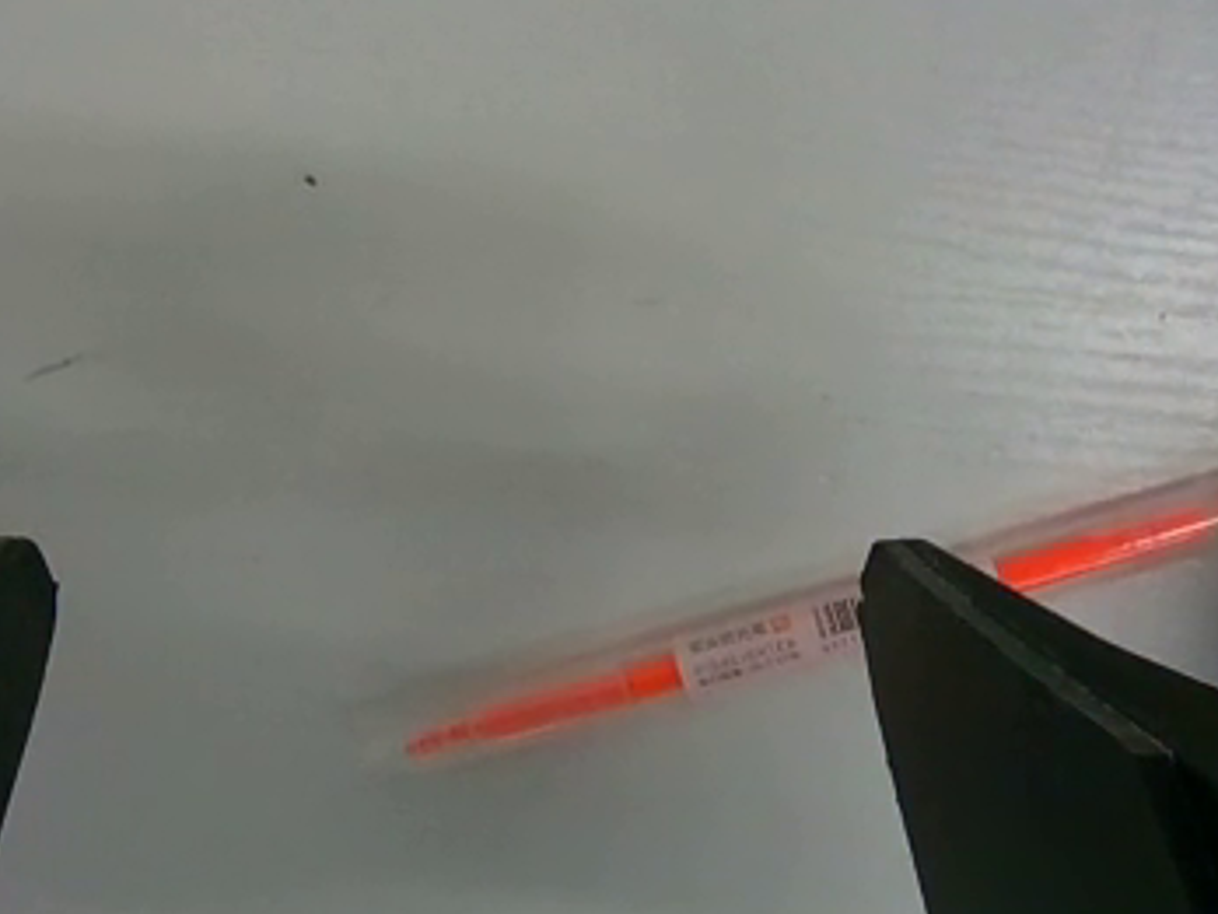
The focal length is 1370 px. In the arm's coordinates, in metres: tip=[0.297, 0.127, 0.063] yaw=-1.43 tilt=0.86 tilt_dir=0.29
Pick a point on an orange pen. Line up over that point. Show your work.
Orange pen: pixel (768, 639)
Going straight down, the gripper lands at: (540, 509)
Offset right in the image: about 0.035 m
Offset up in the image: about -0.019 m
Image right, in the arm's axes = (cos(yaw), sin(yaw)) = (cos(-1.43), sin(-1.43)) = (0.140, -0.990)
Image up, in the arm's axes = (-sin(yaw), cos(yaw)) = (0.990, 0.140)
Move = offset right * image right + offset up * image up = 0.035 * (0.140, -0.990) + (-0.019) * (0.990, 0.140) = (-0.014, -0.037) m
Target = tip + move = (0.297, 0.127) + (-0.014, -0.037) = (0.283, 0.090) m
Distance to move = sqrt((-0.014)^2 + (-0.037)^2) = 0.040 m
Lined up to begin with (within 0.02 m)? 0.040 >= 0.02, so no
